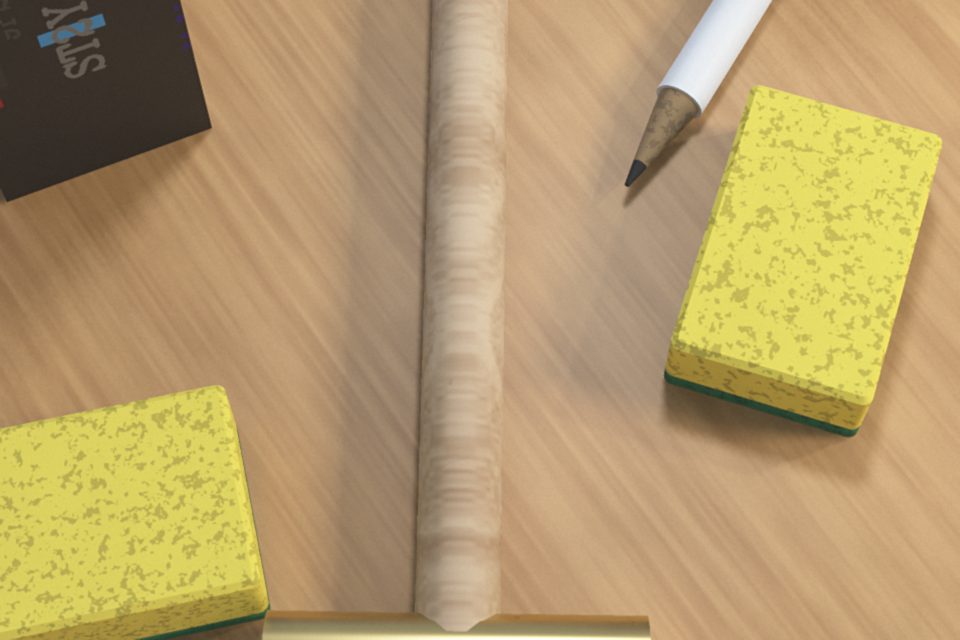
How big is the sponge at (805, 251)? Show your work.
Actual size ≈ 9.9 cm
Edge pixels: (760, 410), (846, 109)
Size in the image = sqrt((846 - 760)^2 + (410 - 109)^2) = 313 px
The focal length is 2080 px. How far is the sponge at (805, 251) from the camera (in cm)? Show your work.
Distance from the camera = focal length * actual size / size in the image = 2080 * 9.9 / 313 = 65.8 cm
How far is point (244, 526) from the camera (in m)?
0.59
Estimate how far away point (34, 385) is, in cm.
64.8
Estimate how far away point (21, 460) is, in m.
0.60
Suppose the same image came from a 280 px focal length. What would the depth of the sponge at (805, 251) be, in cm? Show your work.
Distance from the camera = focal length * actual size / size in the image = 280 * 9.9 / 313 = 8.9 cm
